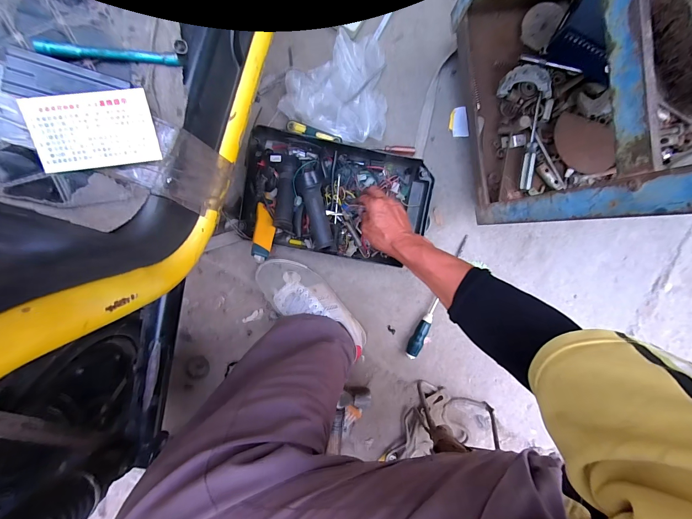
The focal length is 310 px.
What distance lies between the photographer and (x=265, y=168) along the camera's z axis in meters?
0.579

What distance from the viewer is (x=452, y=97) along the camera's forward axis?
0.641 metres

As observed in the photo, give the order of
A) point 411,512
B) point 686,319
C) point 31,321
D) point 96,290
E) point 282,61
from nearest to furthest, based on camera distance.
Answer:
point 31,321
point 96,290
point 411,512
point 282,61
point 686,319

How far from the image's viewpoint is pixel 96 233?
241 mm

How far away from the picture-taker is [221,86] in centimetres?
32.3

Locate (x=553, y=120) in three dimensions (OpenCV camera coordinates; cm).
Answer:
(38.3, -25.6, 56.5)

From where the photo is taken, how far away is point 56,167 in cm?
24.9

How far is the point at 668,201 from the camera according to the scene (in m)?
0.254

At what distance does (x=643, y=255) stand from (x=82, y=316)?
979 millimetres

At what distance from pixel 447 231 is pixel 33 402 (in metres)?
0.688

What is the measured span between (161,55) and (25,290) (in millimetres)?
209

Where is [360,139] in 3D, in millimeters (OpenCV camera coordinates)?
(28, -234, 597)

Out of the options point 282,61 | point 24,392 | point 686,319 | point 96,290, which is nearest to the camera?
point 96,290

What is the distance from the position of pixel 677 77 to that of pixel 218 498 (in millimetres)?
510

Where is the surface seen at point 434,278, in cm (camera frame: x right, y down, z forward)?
(12.4, 2.7, 42.8)

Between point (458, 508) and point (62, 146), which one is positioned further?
point (458, 508)

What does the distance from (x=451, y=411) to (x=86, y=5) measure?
84.1 centimetres

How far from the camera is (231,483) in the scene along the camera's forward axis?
9.37 inches

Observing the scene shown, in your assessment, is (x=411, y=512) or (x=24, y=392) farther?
(x=24, y=392)

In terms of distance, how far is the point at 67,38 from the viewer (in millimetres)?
253

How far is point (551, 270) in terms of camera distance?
677mm

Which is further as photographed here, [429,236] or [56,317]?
[429,236]

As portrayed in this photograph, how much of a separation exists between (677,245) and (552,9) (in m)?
0.583
